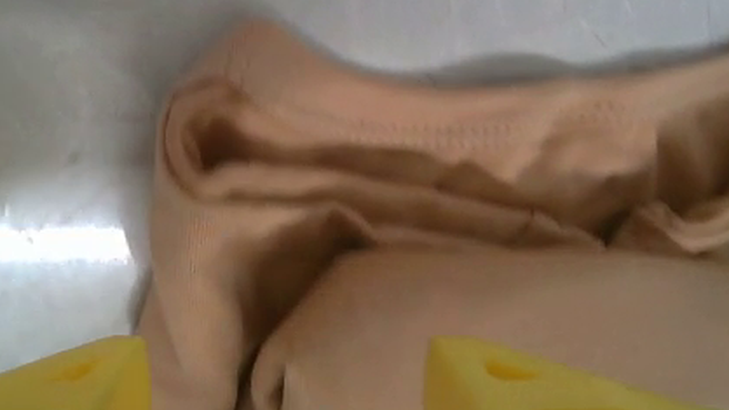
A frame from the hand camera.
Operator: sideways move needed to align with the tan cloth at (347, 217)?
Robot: 1.2cm right
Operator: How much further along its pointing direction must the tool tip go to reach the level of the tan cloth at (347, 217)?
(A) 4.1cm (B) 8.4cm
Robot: (A) 4.1cm
